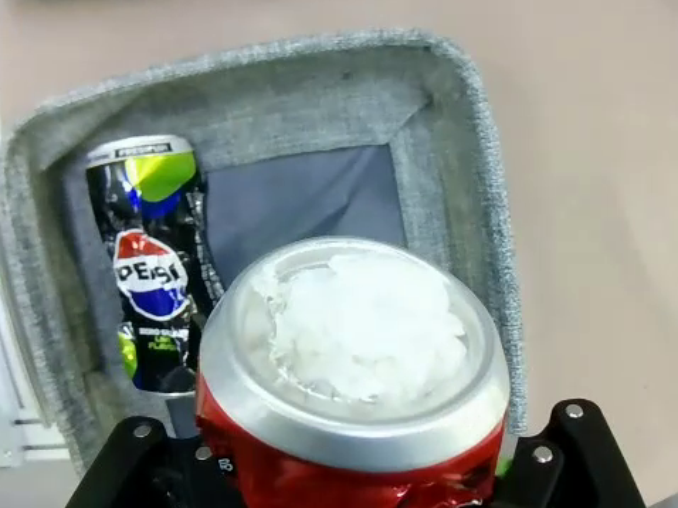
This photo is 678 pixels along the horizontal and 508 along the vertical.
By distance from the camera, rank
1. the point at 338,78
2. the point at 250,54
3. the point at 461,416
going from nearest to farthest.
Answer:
1. the point at 461,416
2. the point at 250,54
3. the point at 338,78

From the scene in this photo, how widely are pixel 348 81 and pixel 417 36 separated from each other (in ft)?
0.233

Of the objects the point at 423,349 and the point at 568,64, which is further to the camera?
the point at 568,64

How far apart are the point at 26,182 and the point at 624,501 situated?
246 mm

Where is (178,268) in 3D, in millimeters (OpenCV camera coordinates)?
(-75, 7, 233)

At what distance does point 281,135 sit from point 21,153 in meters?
0.136

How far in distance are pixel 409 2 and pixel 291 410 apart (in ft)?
0.890

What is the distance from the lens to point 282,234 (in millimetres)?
285

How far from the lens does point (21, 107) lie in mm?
266

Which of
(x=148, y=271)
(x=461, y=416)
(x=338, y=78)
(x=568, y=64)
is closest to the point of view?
(x=461, y=416)

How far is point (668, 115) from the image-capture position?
312 mm

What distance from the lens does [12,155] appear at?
195 millimetres

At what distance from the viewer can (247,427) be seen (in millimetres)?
90

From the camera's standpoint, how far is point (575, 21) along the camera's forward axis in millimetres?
296

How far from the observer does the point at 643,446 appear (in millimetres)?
345

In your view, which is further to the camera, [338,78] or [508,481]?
[338,78]

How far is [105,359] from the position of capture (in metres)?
0.271

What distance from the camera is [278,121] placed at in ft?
0.890

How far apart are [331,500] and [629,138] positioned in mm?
324

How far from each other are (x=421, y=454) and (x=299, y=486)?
0.023 meters

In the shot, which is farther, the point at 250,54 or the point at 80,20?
the point at 80,20

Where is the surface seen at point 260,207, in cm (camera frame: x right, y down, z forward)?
(-4.3, -2.5, 28.1)

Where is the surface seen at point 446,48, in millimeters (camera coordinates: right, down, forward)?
(45, -85, 201)
